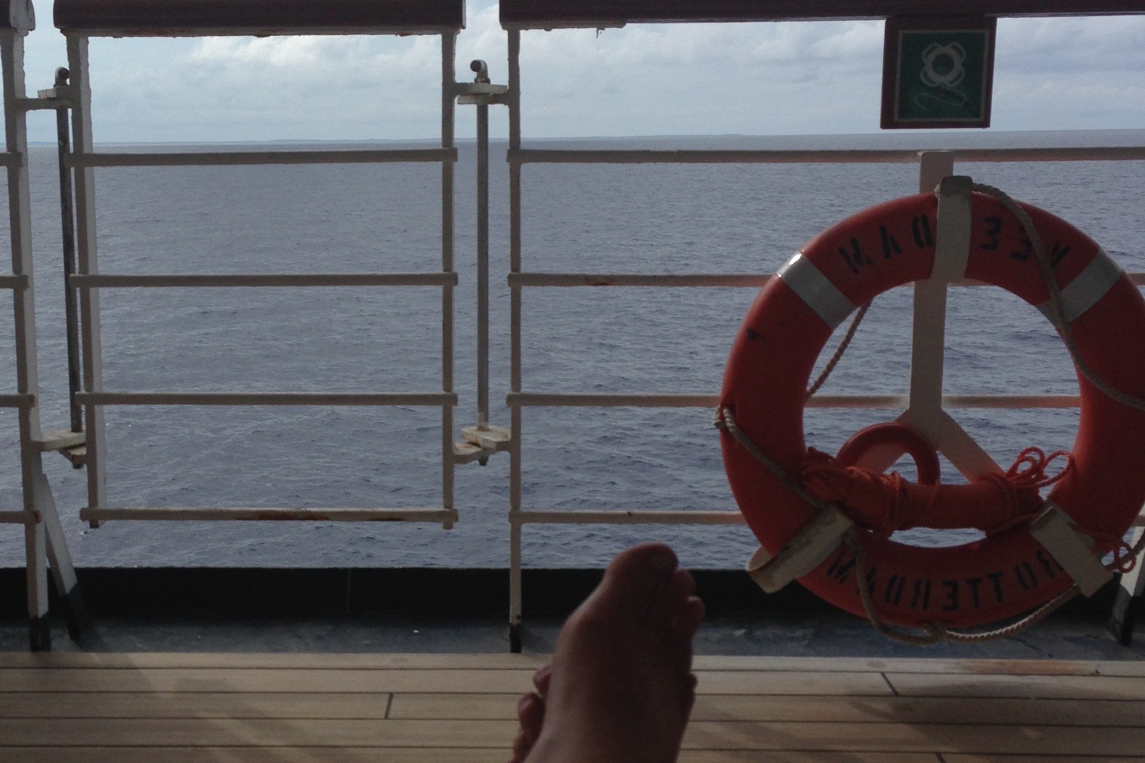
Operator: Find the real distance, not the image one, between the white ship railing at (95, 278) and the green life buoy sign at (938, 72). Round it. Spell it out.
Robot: five feet
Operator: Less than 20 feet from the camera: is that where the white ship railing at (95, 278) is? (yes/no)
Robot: yes
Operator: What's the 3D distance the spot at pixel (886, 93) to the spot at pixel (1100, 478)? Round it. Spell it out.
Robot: two feet
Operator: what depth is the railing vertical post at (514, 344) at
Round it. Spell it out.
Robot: ten feet
